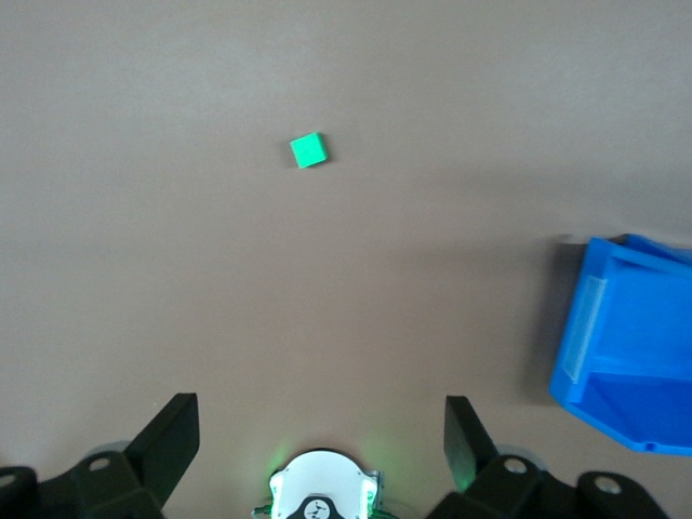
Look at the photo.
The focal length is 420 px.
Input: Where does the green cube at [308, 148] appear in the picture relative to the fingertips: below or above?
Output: above
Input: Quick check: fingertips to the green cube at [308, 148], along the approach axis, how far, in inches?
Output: approximately 15.0 inches
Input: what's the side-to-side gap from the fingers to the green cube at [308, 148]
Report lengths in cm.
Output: left: 4.2 centimeters
